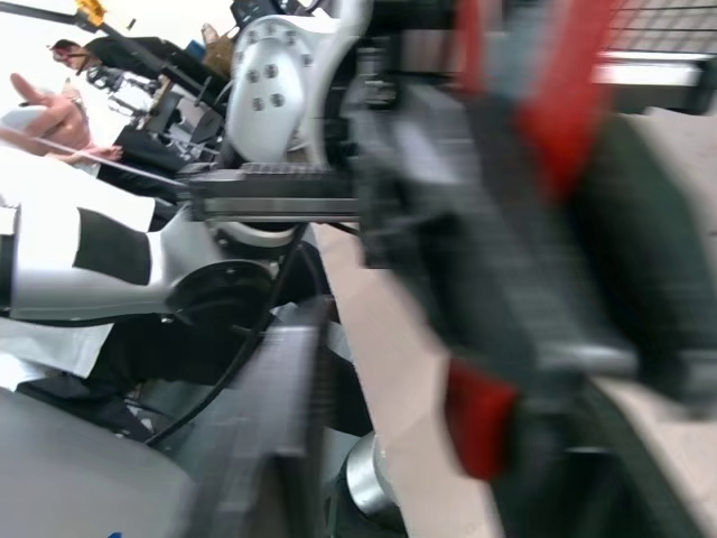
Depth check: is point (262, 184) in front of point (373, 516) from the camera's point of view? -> Yes
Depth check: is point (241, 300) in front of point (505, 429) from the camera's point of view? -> No
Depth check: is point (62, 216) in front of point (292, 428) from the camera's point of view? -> No
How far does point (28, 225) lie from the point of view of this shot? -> 23.4 centimetres
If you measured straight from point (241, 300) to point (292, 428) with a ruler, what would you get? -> 23.1 centimetres
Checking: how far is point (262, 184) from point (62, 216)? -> 18.6 centimetres
